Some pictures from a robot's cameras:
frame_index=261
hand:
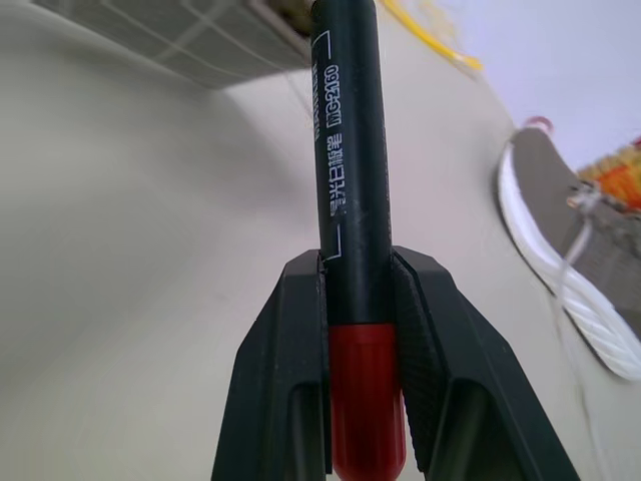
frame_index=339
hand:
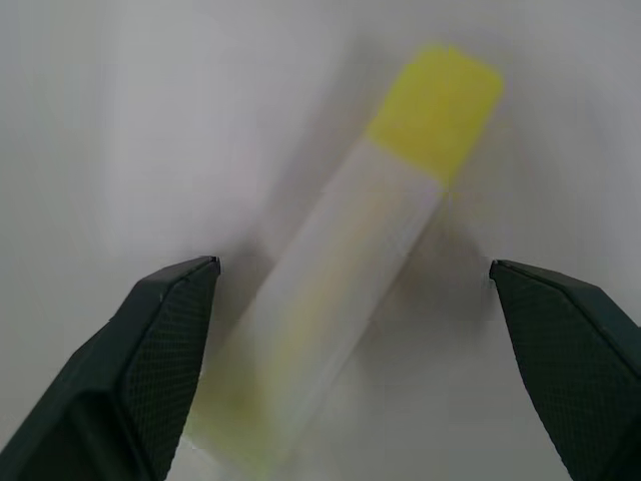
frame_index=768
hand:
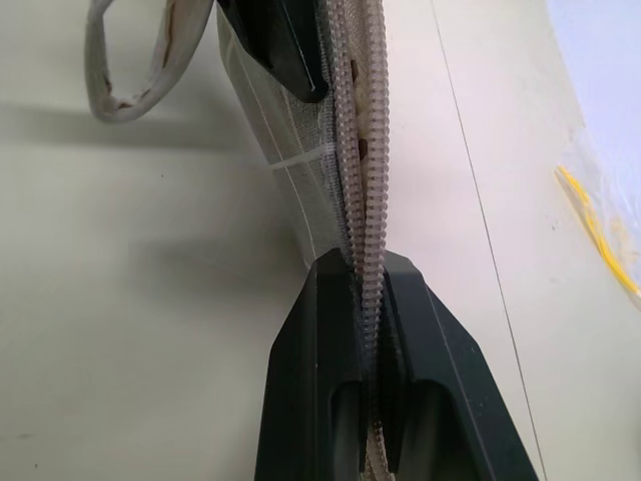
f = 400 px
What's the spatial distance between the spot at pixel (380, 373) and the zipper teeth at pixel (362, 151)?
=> Around 39 mm.
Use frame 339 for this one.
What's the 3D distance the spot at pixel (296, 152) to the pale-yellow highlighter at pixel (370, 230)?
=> Around 31 mm.
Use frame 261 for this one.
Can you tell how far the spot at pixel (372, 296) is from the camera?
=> Around 84 mm.
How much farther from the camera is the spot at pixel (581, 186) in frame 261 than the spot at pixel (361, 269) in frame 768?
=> 306 mm.
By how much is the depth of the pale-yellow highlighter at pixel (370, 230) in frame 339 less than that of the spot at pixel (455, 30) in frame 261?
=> 501 mm.
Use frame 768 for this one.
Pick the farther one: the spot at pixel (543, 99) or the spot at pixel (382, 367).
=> The spot at pixel (543, 99).
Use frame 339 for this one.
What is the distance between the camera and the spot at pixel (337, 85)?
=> Around 106 mm.
